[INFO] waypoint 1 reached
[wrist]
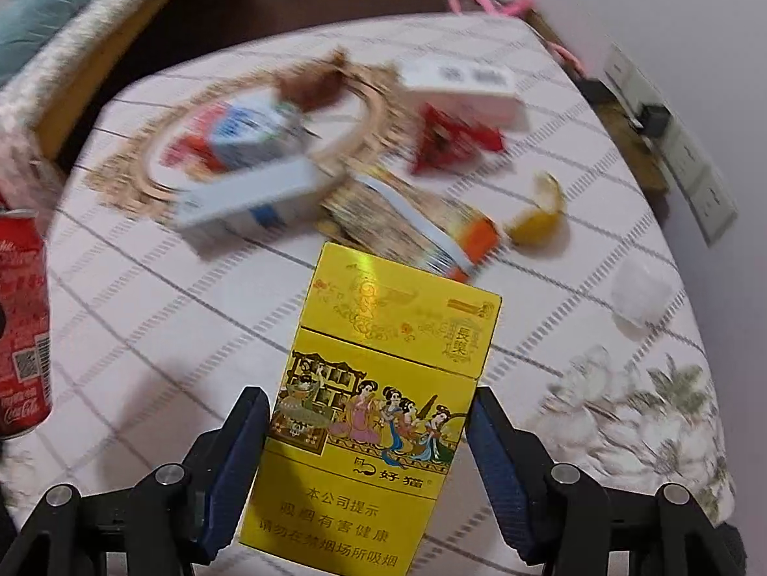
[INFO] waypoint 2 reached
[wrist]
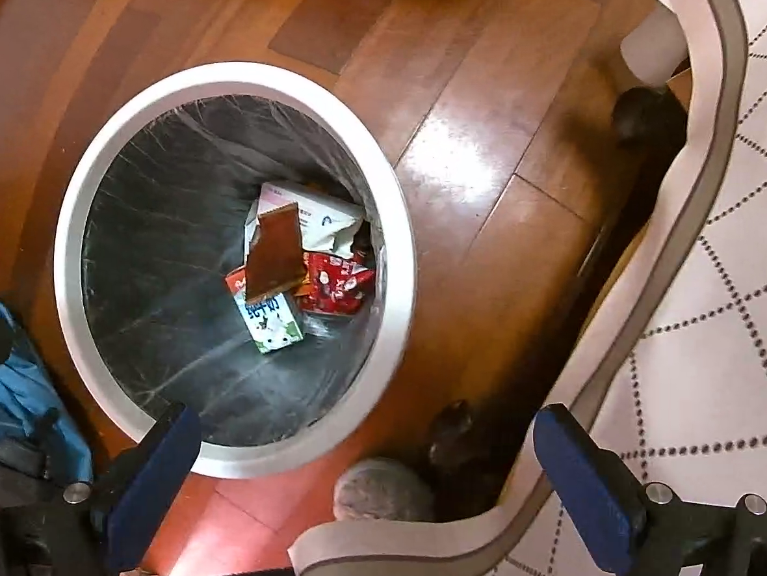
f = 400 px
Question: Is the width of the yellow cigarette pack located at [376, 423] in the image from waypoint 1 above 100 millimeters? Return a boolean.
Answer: False

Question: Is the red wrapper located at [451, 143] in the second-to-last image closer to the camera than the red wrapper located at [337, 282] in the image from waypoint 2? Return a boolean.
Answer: True

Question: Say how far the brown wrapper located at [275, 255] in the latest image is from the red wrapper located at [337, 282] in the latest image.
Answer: 58 millimeters.

